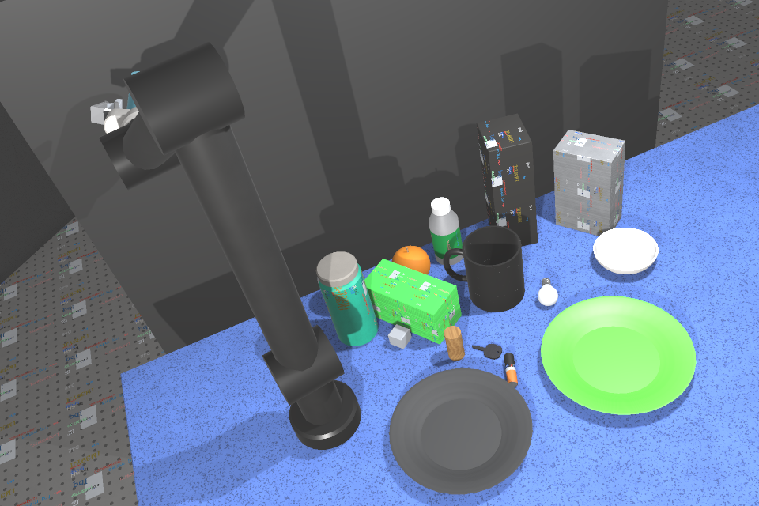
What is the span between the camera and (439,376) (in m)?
1.014

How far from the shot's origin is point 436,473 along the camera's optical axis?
918 mm

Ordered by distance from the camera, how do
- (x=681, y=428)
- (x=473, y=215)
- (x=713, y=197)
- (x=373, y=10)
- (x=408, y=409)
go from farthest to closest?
(x=473, y=215), (x=373, y=10), (x=713, y=197), (x=408, y=409), (x=681, y=428)

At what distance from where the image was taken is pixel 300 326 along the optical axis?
84.8 centimetres

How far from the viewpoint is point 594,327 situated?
1.038 metres

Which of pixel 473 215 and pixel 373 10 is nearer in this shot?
pixel 373 10

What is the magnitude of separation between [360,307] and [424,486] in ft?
0.905

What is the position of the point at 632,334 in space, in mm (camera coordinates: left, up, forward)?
(-363, -116, 1018)

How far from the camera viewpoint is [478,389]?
99.5cm

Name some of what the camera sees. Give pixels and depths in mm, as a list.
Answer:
- box [413,300]: 1057 mm
- plate [618,355]: 998 mm

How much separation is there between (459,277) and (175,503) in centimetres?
53.1

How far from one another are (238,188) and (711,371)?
678mm

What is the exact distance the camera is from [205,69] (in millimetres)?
614

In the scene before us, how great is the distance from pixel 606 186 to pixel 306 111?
60.2 cm

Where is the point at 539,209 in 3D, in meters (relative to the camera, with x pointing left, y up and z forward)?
(-0.281, 0.077, 1.247)

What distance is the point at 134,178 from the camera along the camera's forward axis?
35.13 inches

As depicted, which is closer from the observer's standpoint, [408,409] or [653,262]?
[408,409]

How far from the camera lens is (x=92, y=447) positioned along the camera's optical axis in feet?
7.337
